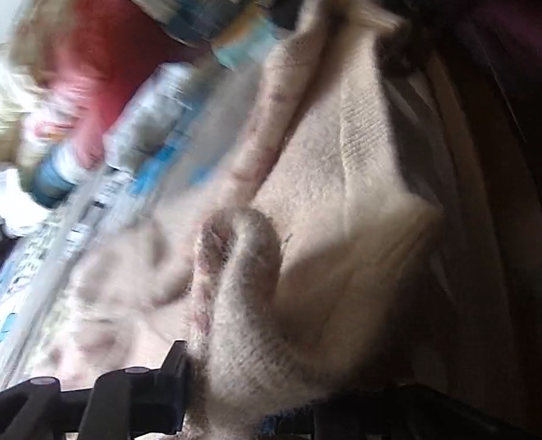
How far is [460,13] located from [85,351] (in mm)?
375

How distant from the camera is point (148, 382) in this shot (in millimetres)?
102

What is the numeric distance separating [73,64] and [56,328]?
2.138ft

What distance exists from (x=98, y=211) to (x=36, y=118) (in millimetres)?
451

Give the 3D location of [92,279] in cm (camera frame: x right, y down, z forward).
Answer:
(-18.2, 6.0, 41.5)

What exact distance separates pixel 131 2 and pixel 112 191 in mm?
501

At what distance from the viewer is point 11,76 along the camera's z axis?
86.1cm

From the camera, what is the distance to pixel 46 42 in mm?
874

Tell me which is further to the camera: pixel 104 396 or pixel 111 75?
pixel 111 75

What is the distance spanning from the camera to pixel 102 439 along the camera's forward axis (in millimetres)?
68

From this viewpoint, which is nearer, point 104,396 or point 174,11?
point 104,396

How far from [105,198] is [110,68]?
0.336m

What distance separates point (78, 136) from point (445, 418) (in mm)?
1033

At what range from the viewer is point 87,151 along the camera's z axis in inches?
37.81

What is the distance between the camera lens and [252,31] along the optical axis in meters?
0.640

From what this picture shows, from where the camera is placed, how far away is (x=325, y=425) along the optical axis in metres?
0.077

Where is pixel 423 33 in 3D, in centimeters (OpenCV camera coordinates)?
(8.2, -9.8, 20.4)

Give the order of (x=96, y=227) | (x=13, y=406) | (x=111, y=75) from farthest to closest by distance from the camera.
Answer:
(x=111, y=75) → (x=96, y=227) → (x=13, y=406)

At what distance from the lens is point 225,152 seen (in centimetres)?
45.2

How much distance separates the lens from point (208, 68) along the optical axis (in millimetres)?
706

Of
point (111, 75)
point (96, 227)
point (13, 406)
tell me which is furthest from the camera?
point (111, 75)

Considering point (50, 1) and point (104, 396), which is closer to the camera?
point (104, 396)

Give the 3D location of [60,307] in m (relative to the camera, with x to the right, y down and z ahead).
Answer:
(-0.256, 0.105, 0.478)
